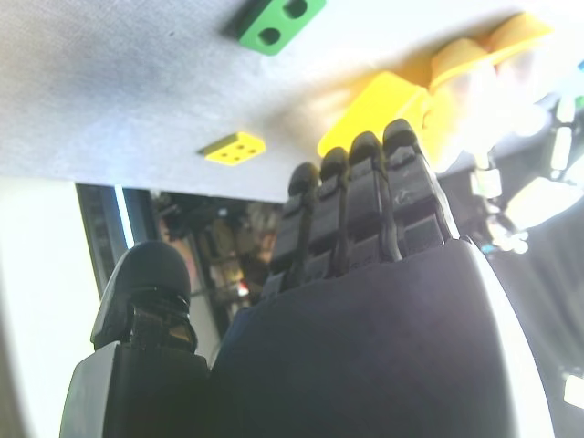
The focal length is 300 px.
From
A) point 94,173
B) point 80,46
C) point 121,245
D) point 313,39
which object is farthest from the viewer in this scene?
point 121,245

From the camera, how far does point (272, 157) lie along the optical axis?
31.8 centimetres

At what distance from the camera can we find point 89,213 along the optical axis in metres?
0.423

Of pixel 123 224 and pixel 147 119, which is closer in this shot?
pixel 147 119

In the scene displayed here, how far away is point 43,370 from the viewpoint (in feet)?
1.122

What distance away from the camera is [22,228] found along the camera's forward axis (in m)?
0.350

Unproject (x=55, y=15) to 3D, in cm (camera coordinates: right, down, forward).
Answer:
(-10.0, -8.4, 11.2)

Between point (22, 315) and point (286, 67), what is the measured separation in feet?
1.319

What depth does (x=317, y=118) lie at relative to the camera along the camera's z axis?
0.260 meters

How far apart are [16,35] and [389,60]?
199 millimetres

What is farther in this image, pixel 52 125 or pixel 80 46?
pixel 52 125

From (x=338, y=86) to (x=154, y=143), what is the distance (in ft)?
0.471

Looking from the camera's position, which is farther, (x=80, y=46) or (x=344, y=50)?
(x=344, y=50)

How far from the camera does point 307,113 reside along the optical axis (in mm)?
247

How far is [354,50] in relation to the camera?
18.7 centimetres

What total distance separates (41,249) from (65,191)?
0.086 meters

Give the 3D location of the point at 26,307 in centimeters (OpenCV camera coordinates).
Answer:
(-33.2, 8.7, 34.0)

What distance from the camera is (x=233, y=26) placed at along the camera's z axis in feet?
0.473

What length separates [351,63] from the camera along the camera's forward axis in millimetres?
198

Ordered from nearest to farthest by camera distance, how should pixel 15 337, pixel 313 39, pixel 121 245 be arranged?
1. pixel 313 39
2. pixel 15 337
3. pixel 121 245

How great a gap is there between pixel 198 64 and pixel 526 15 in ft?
0.693

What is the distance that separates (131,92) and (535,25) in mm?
250

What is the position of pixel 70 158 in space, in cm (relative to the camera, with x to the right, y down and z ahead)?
(-17.1, -5.3, 21.0)
